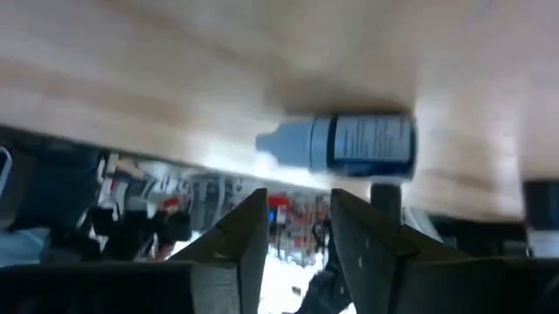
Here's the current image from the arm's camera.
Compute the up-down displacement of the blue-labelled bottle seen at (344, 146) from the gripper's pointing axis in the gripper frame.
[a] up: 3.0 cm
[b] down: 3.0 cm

a

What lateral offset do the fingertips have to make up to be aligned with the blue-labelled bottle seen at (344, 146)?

Right: 0.8 cm.

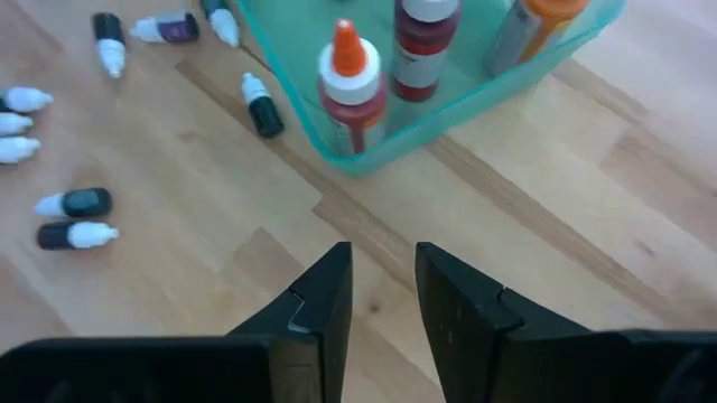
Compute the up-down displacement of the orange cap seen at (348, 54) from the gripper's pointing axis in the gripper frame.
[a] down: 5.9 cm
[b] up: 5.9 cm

b

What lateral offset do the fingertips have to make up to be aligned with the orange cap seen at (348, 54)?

Left: 1.4 cm.

